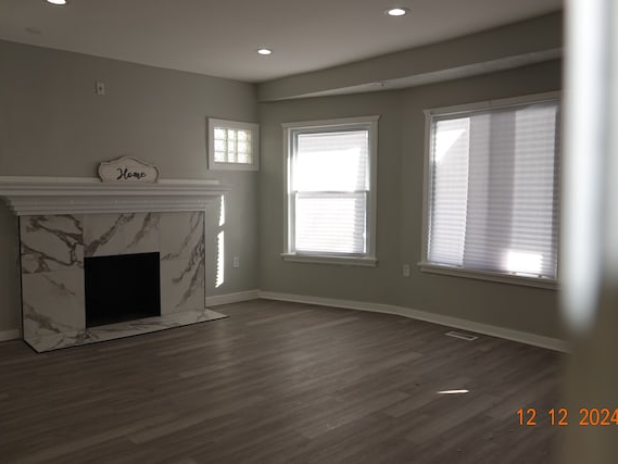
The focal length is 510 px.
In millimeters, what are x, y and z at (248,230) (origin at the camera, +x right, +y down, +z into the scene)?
(-737, -13, 6202)

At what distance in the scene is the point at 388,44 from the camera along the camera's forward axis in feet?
14.6

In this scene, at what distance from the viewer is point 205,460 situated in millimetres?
2543

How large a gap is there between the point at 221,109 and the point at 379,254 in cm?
245

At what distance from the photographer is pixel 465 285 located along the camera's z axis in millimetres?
4864

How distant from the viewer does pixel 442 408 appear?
10.3 ft

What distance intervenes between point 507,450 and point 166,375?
2340 millimetres

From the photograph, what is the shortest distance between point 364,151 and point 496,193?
1.58m

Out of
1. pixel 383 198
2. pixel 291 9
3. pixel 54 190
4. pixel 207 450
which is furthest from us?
pixel 383 198

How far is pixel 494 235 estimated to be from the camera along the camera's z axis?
15.2 ft

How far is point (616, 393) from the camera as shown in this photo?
35 centimetres

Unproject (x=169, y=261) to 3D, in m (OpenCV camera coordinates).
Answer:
(-1.46, 0.31, 5.37)

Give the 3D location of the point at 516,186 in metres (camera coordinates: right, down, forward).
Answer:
(1.82, -0.40, 4.44)

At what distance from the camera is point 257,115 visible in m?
6.20

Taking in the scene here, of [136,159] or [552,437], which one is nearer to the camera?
[552,437]

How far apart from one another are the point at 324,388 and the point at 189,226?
2.70 metres

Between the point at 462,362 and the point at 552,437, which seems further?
the point at 462,362

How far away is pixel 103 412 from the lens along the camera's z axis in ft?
10.2

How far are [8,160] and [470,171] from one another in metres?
4.14

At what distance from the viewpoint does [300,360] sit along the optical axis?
404 cm

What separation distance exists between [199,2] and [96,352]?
2.86 meters

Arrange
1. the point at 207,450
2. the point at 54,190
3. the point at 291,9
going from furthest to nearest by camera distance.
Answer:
the point at 54,190 > the point at 291,9 > the point at 207,450

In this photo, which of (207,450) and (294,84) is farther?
(294,84)
